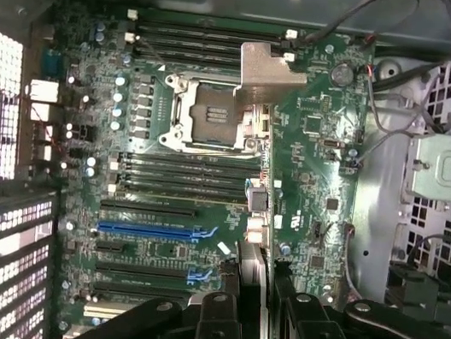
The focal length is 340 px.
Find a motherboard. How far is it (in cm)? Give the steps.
Pixel: (178, 176)
Endpoints: (58, 165), (355, 190)
Span in the image = √((355 − 58)² + (190 − 165)²) = 298 px
Actual span ≈ 27.8 cm
Distance = focal length × actual span / span in the image = 340 × 27.8 / 298 = 31.7 cm
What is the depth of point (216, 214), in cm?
32.3
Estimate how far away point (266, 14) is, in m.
0.300
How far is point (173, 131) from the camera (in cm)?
31.4
